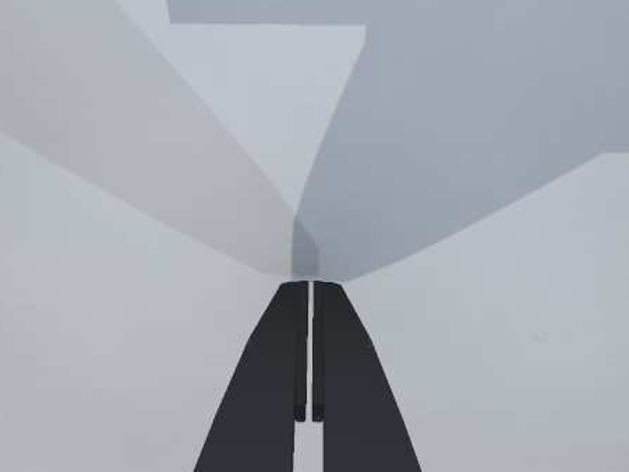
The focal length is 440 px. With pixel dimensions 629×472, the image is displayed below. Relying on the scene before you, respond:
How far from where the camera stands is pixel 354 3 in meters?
0.064

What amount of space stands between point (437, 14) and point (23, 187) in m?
0.081

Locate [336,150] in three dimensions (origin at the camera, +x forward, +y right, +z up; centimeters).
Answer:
(7.9, 0.4, 1.5)

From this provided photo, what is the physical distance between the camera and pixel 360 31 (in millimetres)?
66

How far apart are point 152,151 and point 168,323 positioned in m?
0.048

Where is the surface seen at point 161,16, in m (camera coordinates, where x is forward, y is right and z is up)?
(0.065, -0.023, 0.033)

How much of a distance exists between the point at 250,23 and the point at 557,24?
0.151 feet

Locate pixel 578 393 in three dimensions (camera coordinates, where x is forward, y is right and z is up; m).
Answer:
(0.126, 0.074, -0.044)

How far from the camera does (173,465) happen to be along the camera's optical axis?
0.157m

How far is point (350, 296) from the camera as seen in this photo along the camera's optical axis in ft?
0.335

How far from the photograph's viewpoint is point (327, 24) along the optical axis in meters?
0.066

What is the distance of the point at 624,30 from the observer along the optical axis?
6.6 centimetres

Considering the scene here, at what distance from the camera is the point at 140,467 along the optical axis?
0.518 feet

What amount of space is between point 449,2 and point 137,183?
0.062 m

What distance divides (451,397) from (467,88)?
0.091 meters

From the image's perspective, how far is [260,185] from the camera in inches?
3.28

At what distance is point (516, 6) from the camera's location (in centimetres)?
6.4

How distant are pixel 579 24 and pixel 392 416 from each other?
6.5cm
